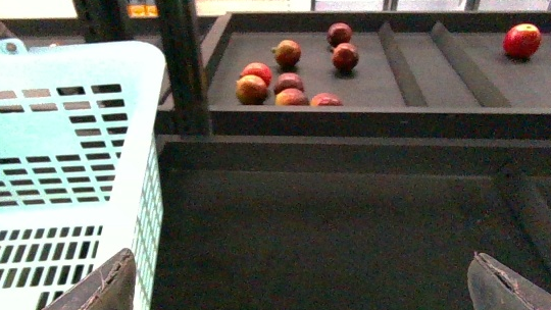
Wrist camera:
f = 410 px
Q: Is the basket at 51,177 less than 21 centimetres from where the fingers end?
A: Nope.
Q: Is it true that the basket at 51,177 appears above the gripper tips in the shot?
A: Yep.
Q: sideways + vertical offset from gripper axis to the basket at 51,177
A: Left 24.2 centimetres, down 15.0 centimetres.
